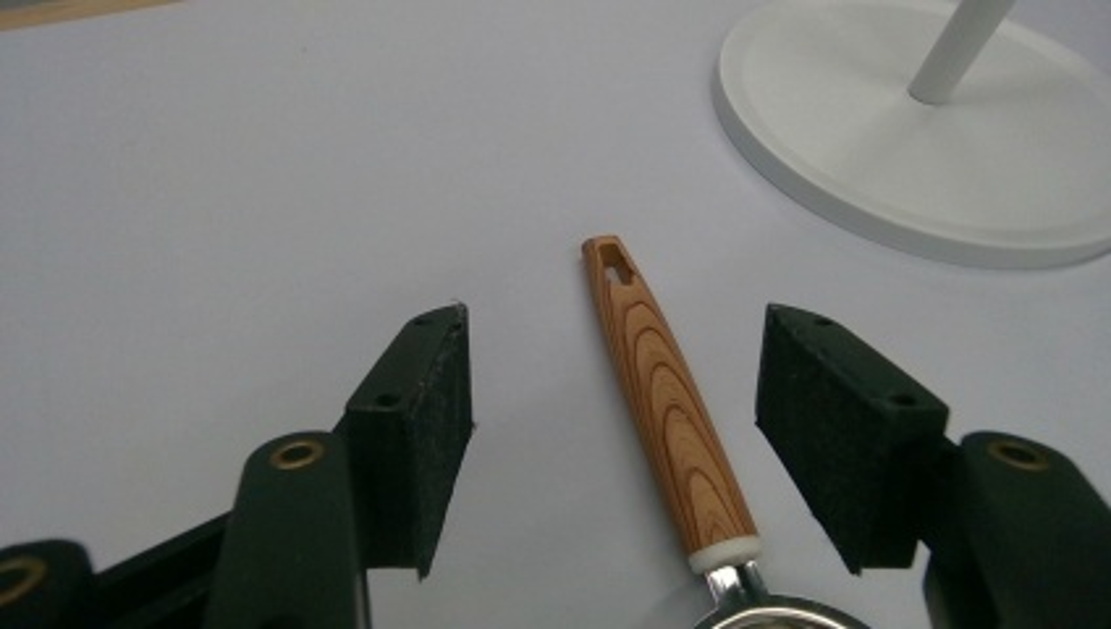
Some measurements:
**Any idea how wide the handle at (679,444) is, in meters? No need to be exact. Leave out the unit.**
0.02

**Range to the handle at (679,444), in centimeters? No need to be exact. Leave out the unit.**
16

